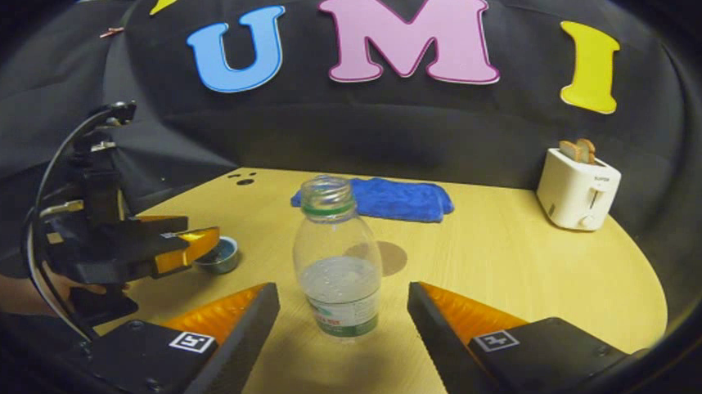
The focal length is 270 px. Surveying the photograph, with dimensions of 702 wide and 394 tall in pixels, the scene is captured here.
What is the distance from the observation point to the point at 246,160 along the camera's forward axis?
730mm

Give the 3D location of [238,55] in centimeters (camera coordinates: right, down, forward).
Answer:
(-28.7, -41.4, 53.4)

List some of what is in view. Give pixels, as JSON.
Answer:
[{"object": "teacup", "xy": [218, 254]}, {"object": "uncapped clear water bottle", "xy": [337, 270]}]

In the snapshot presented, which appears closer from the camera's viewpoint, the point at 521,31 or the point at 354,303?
the point at 354,303

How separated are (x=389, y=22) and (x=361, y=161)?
39.7 cm

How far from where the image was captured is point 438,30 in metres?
0.410

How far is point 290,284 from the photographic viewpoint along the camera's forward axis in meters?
0.328

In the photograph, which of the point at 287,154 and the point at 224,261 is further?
the point at 287,154

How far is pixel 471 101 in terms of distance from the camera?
493 mm

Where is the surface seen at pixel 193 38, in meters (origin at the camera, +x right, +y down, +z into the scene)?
(-0.439, -0.505, 0.502)

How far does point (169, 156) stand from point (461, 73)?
0.819m

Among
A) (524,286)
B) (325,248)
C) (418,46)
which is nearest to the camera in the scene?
(325,248)

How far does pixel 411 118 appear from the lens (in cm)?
56.0

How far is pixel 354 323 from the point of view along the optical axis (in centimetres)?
20.0

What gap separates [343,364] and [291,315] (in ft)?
0.318

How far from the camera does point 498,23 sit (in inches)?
13.94

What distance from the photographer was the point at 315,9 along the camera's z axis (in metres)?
0.436

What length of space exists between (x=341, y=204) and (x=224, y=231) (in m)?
0.392
